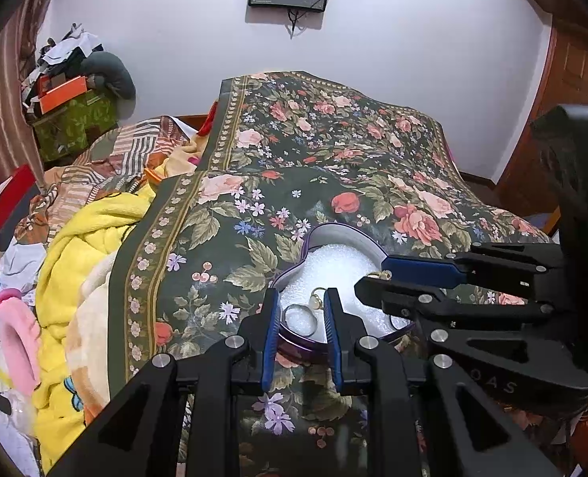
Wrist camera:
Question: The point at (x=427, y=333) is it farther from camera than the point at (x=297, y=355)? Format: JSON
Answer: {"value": false}

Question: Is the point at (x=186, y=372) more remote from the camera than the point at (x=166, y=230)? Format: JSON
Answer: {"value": false}

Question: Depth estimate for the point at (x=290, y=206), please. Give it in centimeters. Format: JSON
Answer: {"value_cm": 23.3}

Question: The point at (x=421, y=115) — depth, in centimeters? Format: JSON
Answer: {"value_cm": 69.3}

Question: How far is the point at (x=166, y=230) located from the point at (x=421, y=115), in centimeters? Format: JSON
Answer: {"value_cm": 85.6}

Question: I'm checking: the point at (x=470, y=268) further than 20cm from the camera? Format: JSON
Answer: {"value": false}

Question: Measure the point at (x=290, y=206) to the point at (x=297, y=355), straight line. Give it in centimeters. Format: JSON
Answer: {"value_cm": 13.9}

